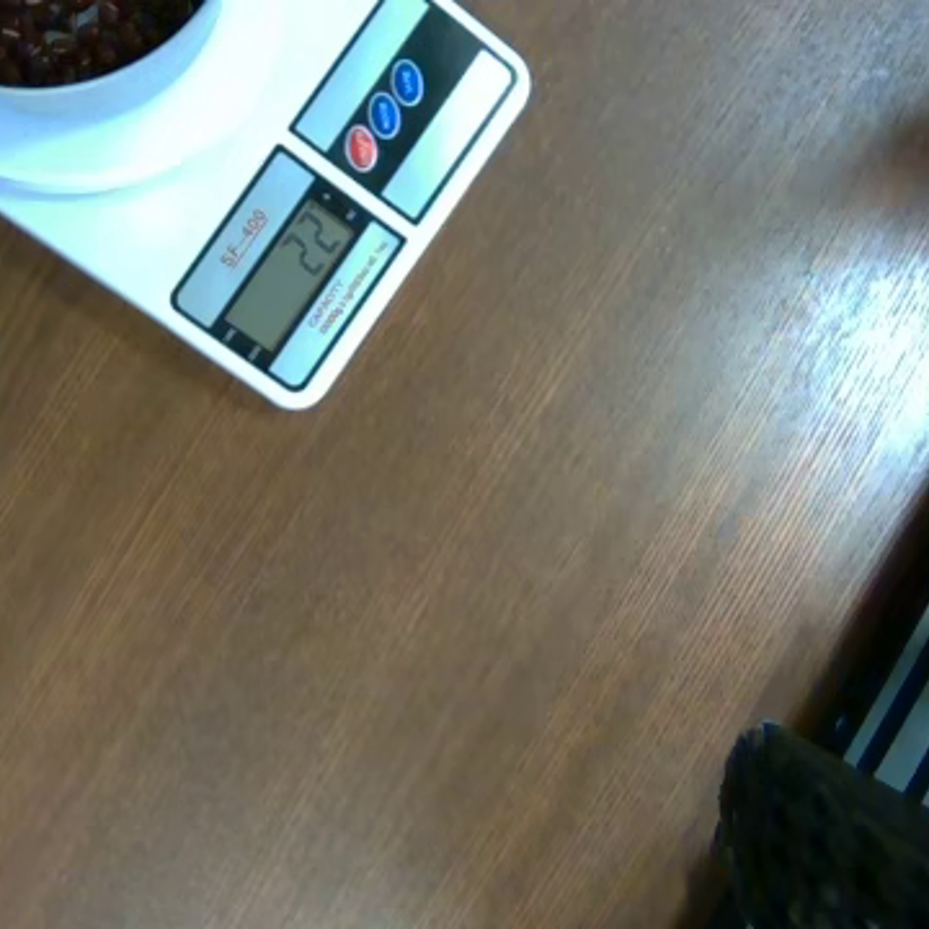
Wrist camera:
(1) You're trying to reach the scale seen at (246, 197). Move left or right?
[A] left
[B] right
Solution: A
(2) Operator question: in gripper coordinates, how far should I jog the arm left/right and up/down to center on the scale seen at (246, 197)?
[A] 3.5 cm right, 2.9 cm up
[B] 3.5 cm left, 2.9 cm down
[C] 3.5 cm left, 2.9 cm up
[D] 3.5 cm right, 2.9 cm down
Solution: C
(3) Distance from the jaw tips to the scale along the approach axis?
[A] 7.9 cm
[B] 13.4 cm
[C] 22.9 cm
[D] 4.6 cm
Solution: C
